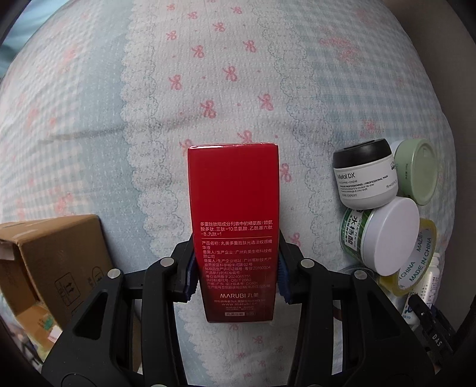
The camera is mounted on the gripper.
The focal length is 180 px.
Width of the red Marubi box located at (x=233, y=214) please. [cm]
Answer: The red Marubi box located at (x=233, y=214): about 3.9 centimetres.
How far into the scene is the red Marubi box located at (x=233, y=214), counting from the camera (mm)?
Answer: Depth: 77 millimetres.
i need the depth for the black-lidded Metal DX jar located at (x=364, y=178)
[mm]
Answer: That's 107 millimetres.
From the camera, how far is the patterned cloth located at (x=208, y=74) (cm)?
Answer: The camera is 13.7 centimetres from the patterned cloth located at (x=208, y=74).
